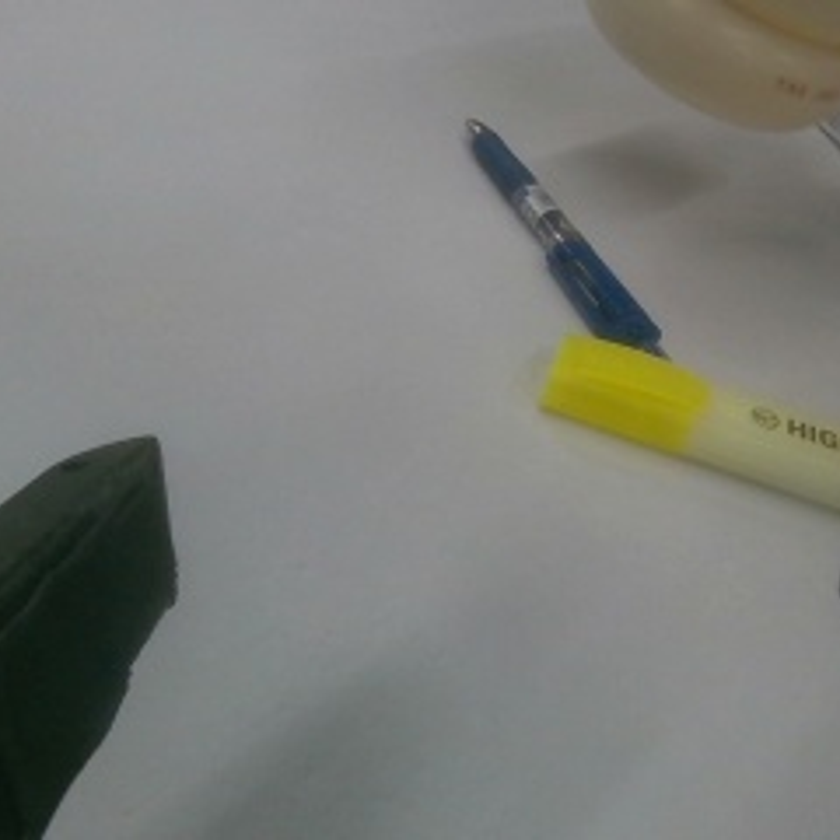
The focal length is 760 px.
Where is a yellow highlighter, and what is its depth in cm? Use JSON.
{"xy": [617, 390], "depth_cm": 19.8}
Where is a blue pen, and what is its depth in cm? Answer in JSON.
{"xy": [617, 320], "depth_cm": 23.0}
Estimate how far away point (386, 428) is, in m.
0.195
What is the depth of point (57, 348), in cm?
19.5
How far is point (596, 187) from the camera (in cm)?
30.3
